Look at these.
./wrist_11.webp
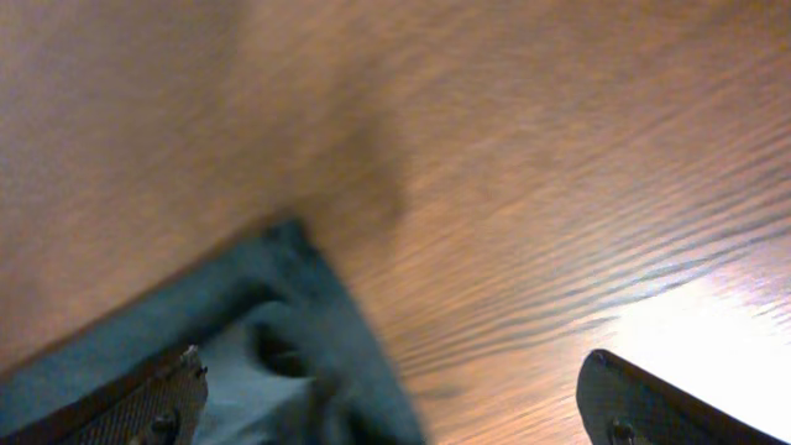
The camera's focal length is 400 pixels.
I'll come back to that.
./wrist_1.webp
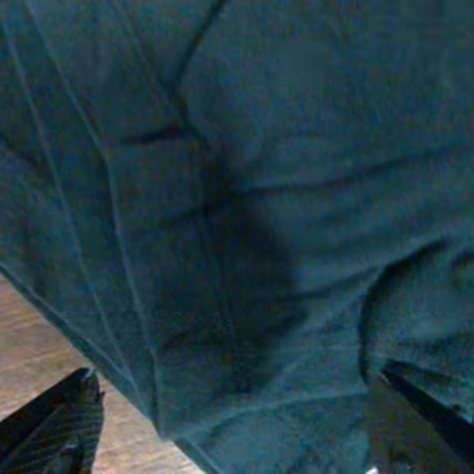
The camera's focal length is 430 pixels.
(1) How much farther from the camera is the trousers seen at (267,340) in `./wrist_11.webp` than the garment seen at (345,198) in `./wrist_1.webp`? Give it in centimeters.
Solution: 6.8 cm
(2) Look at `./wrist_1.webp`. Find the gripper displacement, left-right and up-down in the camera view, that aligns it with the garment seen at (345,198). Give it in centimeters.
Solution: 3.6 cm right / 2.4 cm up
